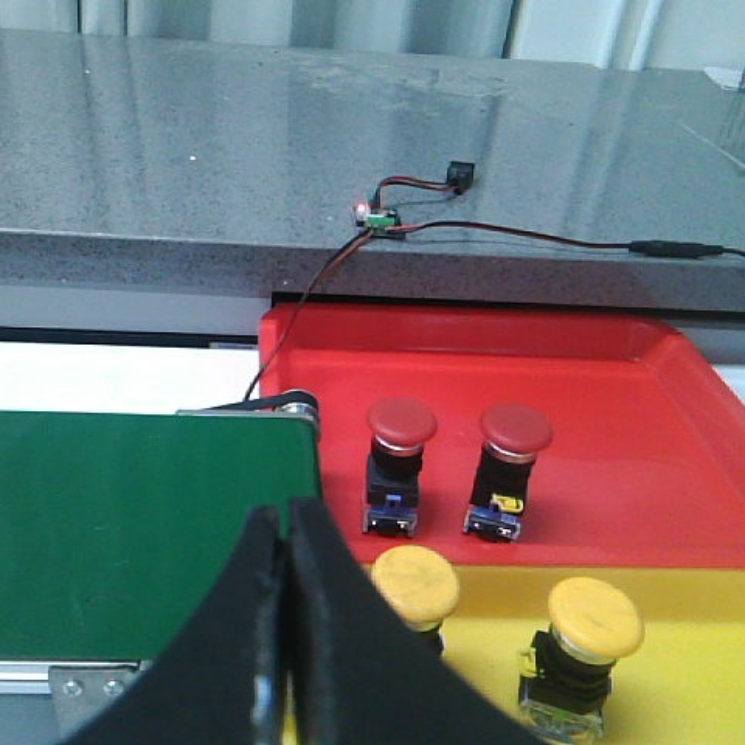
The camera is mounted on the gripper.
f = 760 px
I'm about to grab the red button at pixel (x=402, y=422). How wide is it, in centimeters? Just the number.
3.6
